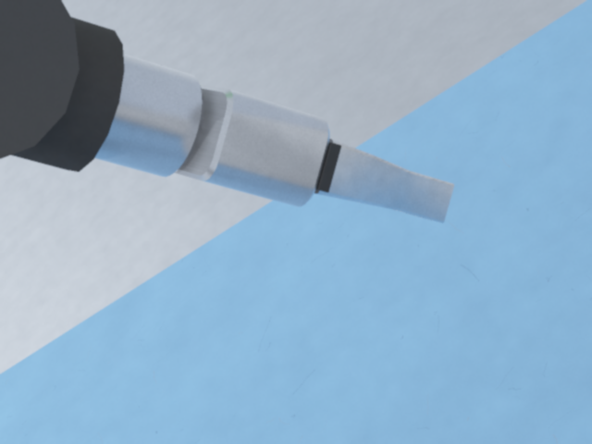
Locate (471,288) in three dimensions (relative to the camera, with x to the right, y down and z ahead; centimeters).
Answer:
(10.0, 3.8, 99.1)

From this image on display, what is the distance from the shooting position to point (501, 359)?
3.017 ft

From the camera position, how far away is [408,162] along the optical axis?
1.158 metres

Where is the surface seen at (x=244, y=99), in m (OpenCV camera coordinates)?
(-0.023, -0.054, 0.767)

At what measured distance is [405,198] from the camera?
2.764ft

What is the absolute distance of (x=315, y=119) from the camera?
2.577ft

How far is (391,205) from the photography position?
835mm

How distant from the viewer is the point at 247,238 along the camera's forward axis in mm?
1230

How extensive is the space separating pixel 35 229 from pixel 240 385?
2.550m

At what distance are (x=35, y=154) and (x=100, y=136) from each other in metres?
0.030

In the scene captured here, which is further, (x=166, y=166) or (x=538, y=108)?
(x=538, y=108)

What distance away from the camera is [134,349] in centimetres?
121.3

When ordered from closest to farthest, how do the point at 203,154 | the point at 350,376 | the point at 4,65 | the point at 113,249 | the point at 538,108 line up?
the point at 4,65
the point at 203,154
the point at 350,376
the point at 538,108
the point at 113,249

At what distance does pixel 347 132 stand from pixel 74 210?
2.574 ft

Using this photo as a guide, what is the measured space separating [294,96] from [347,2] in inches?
11.40

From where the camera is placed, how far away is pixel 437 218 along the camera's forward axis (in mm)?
854

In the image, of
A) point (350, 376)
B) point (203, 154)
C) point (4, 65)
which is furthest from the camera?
point (350, 376)

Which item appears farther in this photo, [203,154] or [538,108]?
[538,108]

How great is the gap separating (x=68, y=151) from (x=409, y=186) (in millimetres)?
179

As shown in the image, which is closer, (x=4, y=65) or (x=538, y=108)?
(x=4, y=65)

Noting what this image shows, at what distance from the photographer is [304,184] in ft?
2.567

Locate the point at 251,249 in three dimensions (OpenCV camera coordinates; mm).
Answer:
(-31, 19, 1213)
